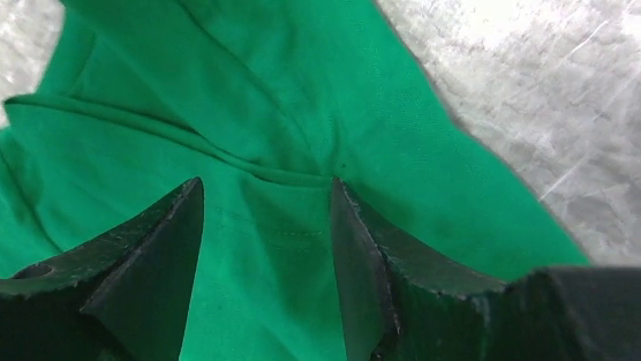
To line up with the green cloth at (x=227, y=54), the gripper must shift left.
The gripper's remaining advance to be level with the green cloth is 3.8 centimetres.
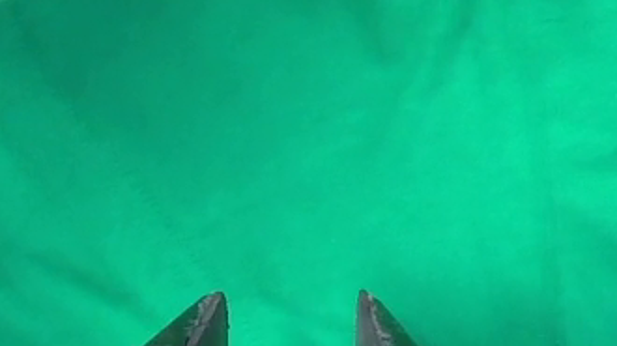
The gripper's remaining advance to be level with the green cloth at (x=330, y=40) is 9.1 centimetres.
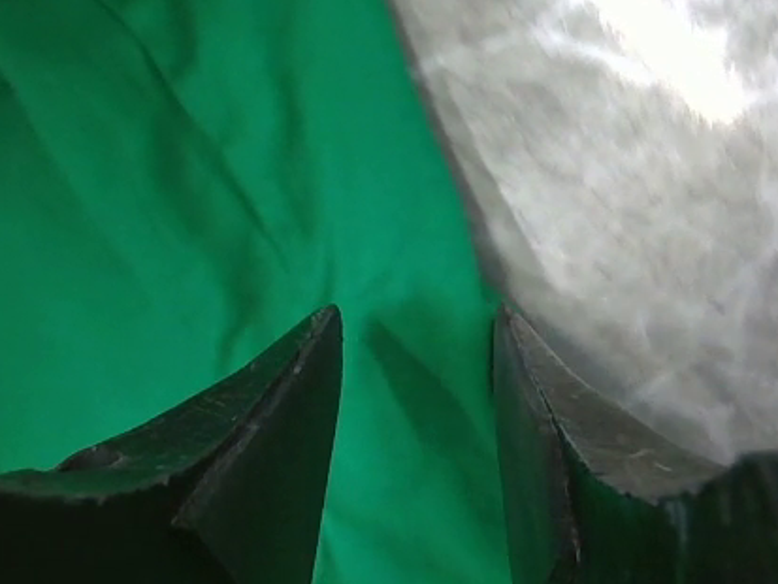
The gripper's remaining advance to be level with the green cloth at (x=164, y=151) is 5.2 centimetres.
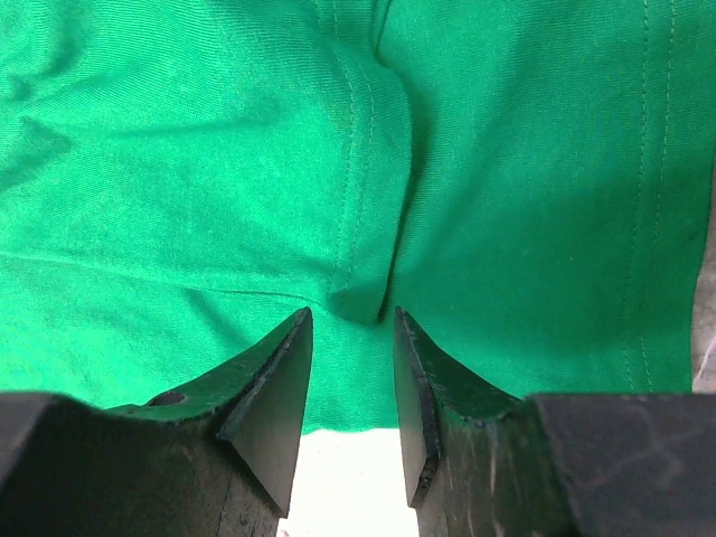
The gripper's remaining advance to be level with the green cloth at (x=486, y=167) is 3.4 centimetres.
